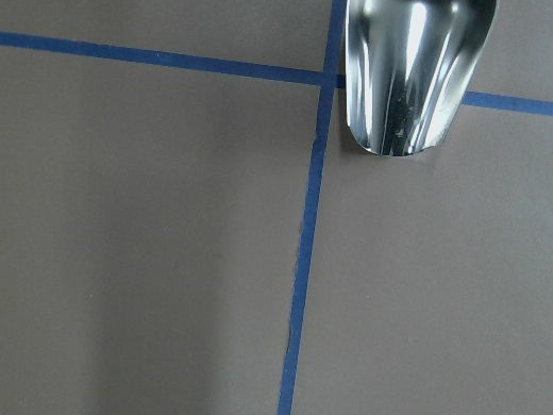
Estimate depth: the surface at <436, 352>.
(a) 8.5cm
(b) 35.5cm
(c) 72.8cm
(d) 17.4cm
Answer: b
Estimate depth: the surface at <104, 97>.
(a) 17.4cm
(b) 76.1cm
(c) 36.4cm
Answer: c
Estimate depth: the surface at <235, 127>.
(a) 25.2cm
(b) 74.5cm
(c) 36.2cm
(d) 51.9cm
Answer: c
Estimate depth: the surface at <50, 228>.
(a) 220.2cm
(b) 36.2cm
(c) 120.6cm
(d) 66.0cm
Answer: b
Estimate depth: the surface at <255, 246>.
(a) 19.3cm
(b) 35.9cm
Answer: b
Estimate depth: the surface at <290, 214>.
(a) 8.6cm
(b) 35.9cm
(c) 73.6cm
(d) 17.5cm
Answer: b
depth from camera for the surface at <196, 56>
(a) 36.3cm
(b) 18.9cm
Answer: a
Compute the norm of the vector from the surface at <436, 352> to the surface at <196, 56>.
(a) 13.0cm
(b) 27.9cm
Answer: b
